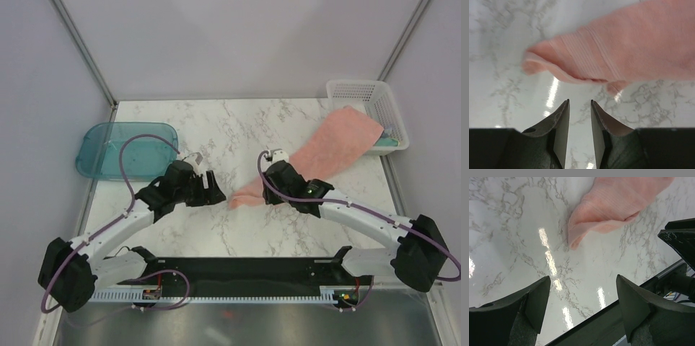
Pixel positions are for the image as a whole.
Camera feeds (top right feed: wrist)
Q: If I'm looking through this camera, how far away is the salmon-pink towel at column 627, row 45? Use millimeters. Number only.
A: 193
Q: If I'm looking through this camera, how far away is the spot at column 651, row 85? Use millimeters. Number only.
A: 232
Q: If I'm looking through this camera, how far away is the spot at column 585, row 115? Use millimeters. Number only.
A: 257
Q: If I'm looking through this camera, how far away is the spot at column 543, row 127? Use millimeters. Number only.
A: 79
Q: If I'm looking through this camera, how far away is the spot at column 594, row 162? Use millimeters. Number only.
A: 266
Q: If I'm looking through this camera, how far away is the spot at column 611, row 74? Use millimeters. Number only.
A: 196
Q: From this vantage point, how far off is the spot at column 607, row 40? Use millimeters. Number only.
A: 200
